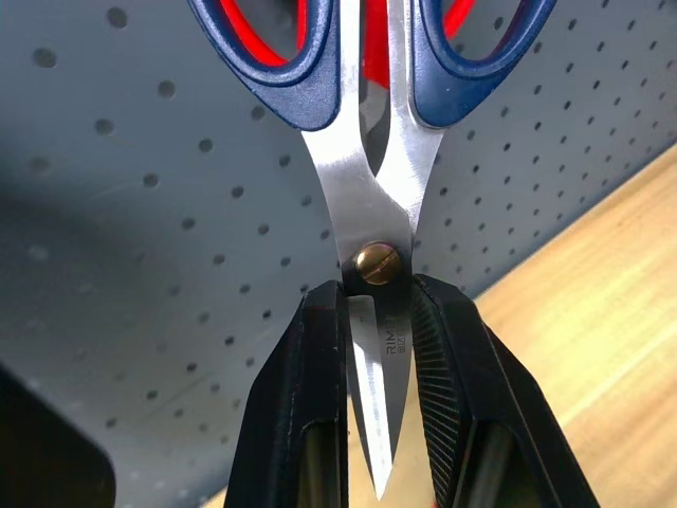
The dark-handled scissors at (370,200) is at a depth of 8.7 cm.
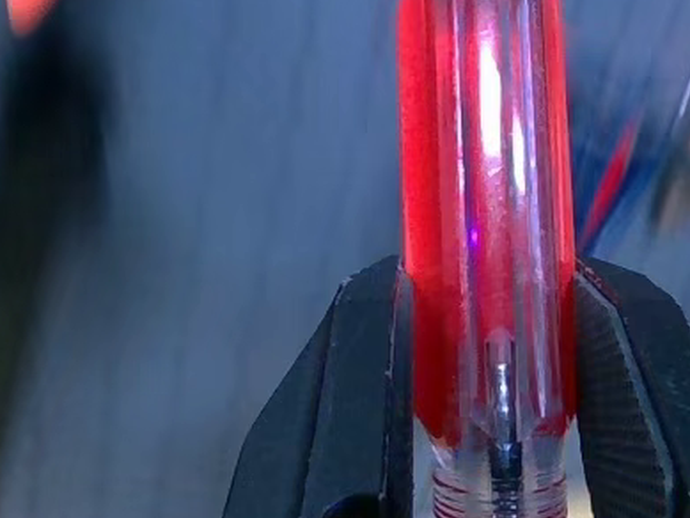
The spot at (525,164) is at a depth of 9.2 cm.
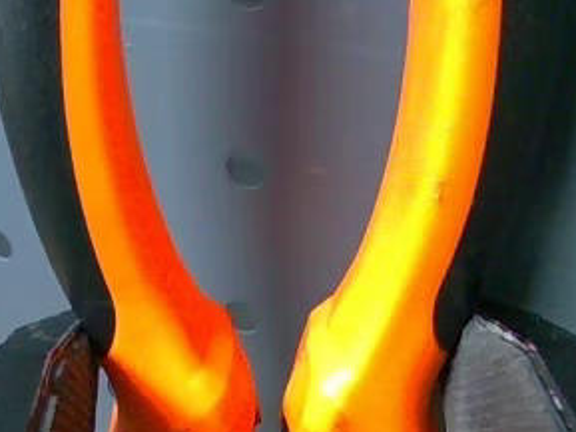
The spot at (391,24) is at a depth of 9.5 cm.
